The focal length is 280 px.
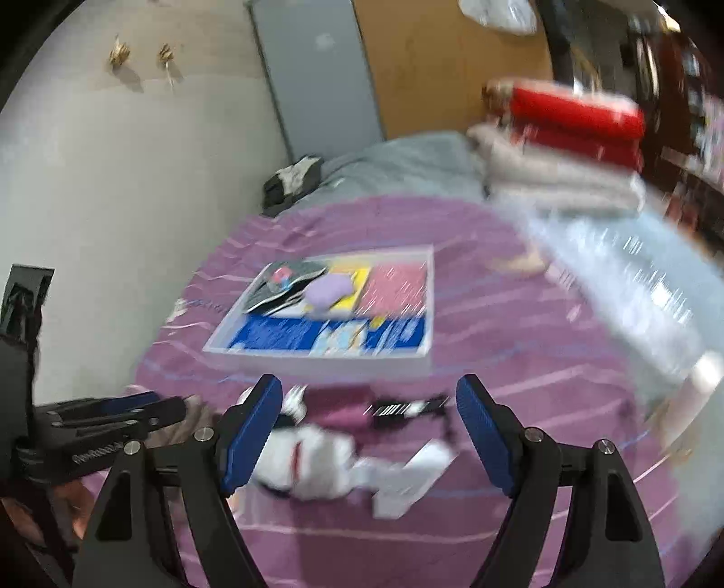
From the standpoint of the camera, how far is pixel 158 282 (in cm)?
49.6

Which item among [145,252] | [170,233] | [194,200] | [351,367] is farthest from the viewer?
[194,200]

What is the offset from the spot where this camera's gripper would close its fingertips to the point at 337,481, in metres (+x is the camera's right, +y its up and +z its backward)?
(-0.022, -0.085, -0.031)

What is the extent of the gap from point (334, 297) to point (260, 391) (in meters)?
0.244

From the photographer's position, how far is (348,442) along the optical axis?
18.4cm

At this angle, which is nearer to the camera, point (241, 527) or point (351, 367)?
point (241, 527)

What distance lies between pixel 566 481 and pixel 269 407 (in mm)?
108

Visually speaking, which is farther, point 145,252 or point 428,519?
point 145,252

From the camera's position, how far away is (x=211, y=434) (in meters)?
0.070

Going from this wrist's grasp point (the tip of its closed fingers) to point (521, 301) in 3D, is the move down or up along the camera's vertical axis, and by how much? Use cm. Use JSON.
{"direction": "up", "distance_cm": 3.9}

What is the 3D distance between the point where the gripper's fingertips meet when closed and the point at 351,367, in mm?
128

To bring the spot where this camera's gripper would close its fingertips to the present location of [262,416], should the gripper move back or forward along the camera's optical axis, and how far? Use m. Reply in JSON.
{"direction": "back", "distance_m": 0.041}

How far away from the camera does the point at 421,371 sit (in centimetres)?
24.4

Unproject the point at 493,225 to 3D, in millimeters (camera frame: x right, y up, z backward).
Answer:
(201, 125, -400)

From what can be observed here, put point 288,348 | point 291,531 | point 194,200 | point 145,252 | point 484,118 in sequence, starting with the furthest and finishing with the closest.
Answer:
point 484,118 → point 194,200 → point 145,252 → point 288,348 → point 291,531

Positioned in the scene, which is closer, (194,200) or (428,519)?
(428,519)

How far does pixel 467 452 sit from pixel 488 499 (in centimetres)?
4.5

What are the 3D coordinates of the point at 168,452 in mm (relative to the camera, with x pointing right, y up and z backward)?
(-63, -47, -62)

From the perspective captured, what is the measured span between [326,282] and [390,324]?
10.4 centimetres

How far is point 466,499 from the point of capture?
16.1 cm

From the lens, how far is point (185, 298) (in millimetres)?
390

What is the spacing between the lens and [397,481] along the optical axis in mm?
167

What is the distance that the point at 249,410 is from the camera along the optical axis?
8.4 cm

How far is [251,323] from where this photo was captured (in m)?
0.374

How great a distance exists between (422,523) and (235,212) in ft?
2.942

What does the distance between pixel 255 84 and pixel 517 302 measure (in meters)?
1.185

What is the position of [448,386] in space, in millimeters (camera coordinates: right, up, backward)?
(74, -77, -242)
